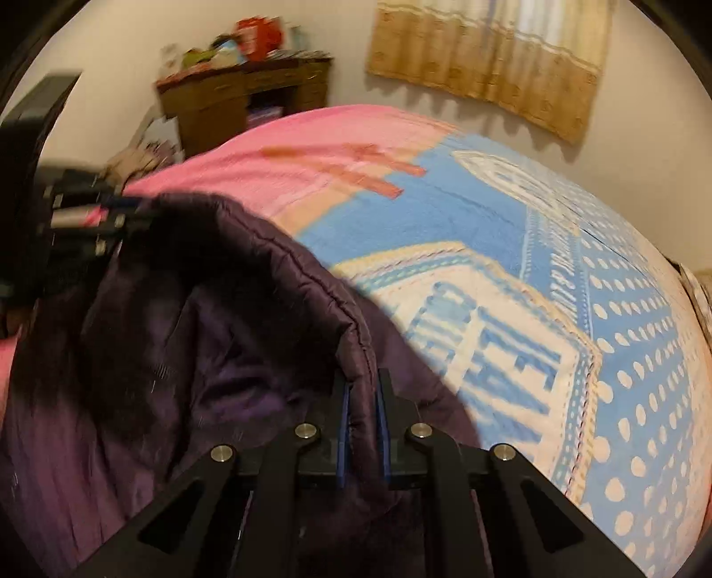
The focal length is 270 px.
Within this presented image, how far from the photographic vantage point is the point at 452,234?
1.026 ft

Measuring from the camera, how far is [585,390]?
0.625 ft

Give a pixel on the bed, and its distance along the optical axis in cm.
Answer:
[556, 276], 29.5 cm

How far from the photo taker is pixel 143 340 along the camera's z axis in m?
0.153

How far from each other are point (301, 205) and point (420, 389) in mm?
253

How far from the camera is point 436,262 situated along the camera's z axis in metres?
0.273

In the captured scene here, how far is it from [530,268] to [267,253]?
0.307m

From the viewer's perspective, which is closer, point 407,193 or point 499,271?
point 499,271

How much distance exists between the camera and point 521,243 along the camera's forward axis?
1.071ft

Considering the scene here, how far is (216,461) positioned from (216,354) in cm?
12.6

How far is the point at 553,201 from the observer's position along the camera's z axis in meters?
0.476

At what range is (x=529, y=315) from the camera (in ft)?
0.798

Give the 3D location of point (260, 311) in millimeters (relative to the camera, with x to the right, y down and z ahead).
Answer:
(-60, 5, 164)

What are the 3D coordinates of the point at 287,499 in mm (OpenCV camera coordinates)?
(-15, 43, 48)

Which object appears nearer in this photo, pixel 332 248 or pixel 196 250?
pixel 196 250

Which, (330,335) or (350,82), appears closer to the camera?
(330,335)

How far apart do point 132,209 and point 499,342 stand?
313 mm

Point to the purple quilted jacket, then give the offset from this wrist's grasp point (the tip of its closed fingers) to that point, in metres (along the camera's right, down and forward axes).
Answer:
(187, 356), offset (-0.118, 0.000, 0.034)

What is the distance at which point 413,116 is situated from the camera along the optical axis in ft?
2.381
